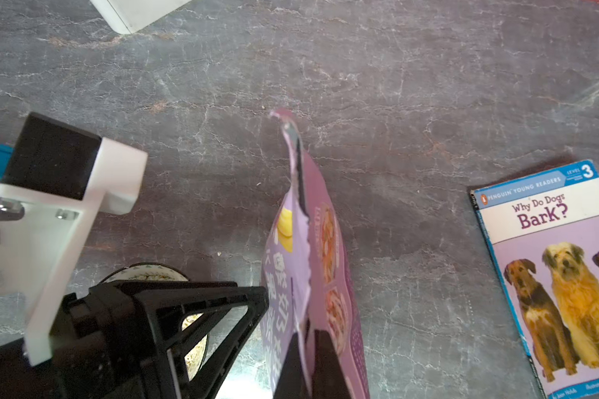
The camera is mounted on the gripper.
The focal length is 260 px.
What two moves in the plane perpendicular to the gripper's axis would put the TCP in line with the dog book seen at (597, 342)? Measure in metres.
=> Go 0.318 m to the right and 0.171 m down.
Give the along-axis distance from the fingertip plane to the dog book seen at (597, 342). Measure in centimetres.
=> About 12.9 cm along the axis.
